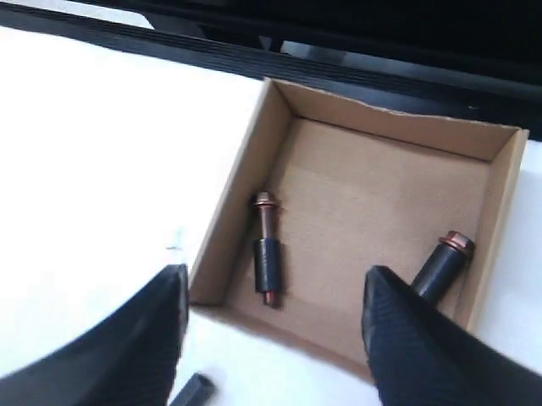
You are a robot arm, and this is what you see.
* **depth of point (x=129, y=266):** 12.2 inches
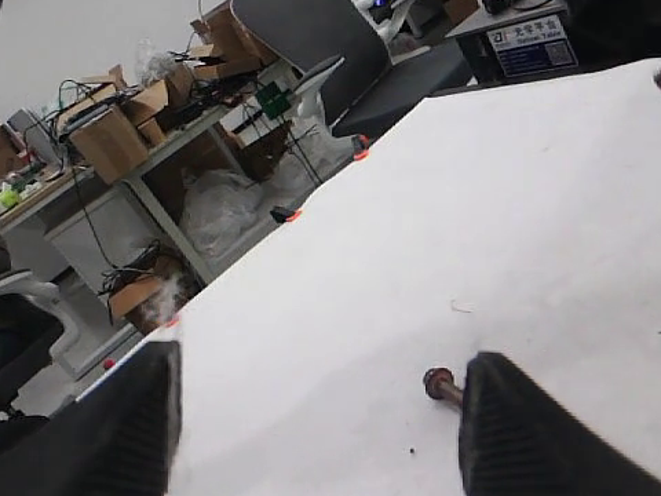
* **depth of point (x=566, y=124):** 25.8 inches
